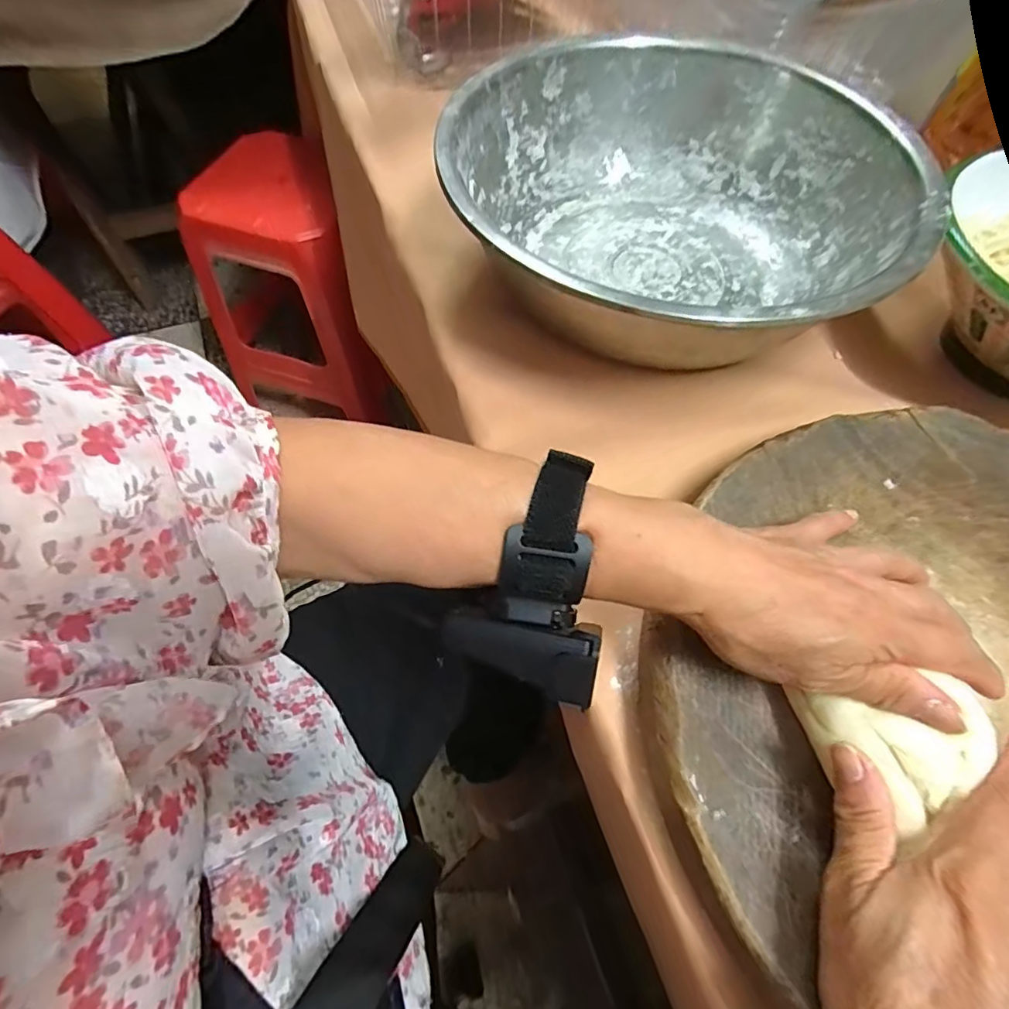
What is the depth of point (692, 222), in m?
0.36
